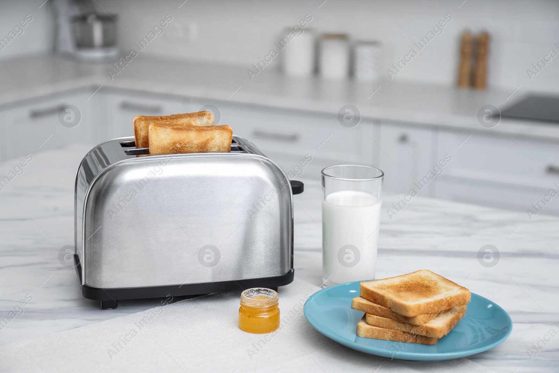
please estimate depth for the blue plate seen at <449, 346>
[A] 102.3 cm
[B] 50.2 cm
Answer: [A] 102.3 cm
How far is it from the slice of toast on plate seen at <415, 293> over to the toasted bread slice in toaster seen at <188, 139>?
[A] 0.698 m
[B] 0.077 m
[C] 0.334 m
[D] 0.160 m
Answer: [C] 0.334 m
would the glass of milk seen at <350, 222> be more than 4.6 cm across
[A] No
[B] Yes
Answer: [B] Yes
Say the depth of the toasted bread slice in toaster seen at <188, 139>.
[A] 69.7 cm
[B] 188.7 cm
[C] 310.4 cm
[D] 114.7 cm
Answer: [D] 114.7 cm
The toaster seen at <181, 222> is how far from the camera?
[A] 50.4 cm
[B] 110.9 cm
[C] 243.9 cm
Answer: [B] 110.9 cm
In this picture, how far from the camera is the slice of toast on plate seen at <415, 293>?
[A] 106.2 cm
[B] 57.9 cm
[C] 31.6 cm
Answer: [A] 106.2 cm
